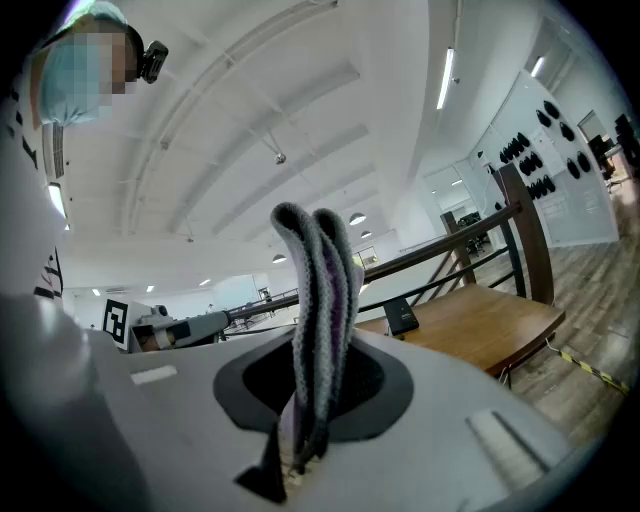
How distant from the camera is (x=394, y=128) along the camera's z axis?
6.231ft

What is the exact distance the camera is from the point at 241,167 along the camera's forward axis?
122.92 inches

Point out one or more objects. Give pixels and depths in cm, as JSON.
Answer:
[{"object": "telephone", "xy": [402, 316], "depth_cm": 70.7}]

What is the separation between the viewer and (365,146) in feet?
11.494

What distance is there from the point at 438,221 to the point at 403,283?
1.880m

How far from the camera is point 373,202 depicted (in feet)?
19.285

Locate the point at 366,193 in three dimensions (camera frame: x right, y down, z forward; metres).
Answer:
(1.862, -2.320, 5.499)

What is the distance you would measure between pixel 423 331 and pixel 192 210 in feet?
17.763

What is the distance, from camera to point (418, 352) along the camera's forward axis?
6.2cm

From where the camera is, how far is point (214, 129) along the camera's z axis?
1963 mm

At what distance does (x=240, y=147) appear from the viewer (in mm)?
2568

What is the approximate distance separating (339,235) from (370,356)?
0.066 metres

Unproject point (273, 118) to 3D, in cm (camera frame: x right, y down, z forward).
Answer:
(-84.7, -255.0, 224.2)

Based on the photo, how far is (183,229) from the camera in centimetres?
399.0

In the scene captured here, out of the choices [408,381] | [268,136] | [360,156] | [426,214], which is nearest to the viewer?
[408,381]

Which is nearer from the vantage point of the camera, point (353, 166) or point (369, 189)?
point (353, 166)

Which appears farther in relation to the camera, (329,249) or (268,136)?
(268,136)

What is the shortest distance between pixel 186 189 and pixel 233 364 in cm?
464.9
